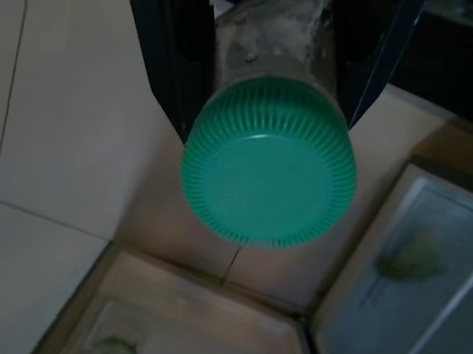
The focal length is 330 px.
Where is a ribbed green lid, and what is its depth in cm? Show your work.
Location: (268, 174)
Edges: (182, 162), (354, 162)
Span in pixels = 354 - 182 = 172 px
True span ≈ 3.4 cm
Distance from the camera = focal length × true span / span in pixels = 330 × 3.4 / 172 = 6.5 cm
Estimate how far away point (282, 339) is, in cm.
73.6
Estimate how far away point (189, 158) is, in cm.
6.6
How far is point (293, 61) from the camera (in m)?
0.068
